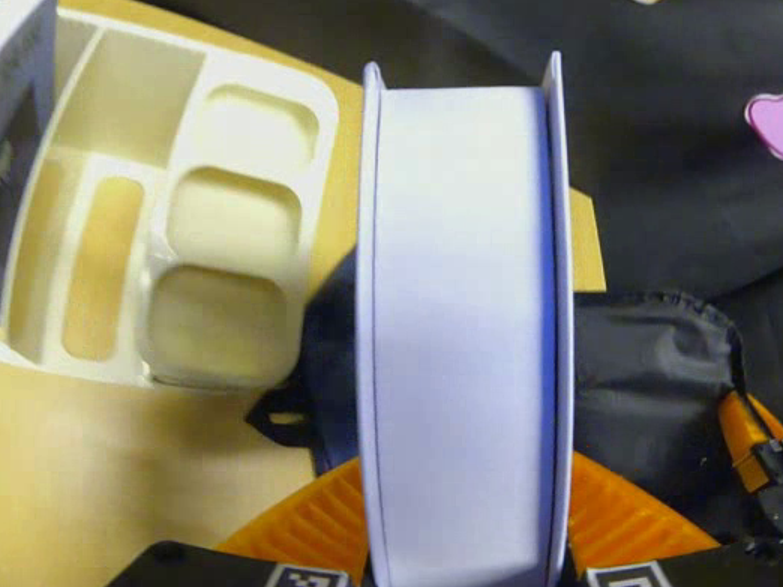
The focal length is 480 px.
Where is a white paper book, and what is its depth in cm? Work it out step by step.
Position in the image: (462, 290)
Edge pixels: (359, 379), (572, 379)
Apparent size = 572 − 359 = 213 px
Physical size ≈ 4.3 cm
Distance = focal length × physical size ÷ apparent size = 480 × 4.3 ÷ 213 = 9.7 cm
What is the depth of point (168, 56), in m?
0.24
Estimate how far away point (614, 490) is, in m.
0.10
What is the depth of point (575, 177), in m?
0.77
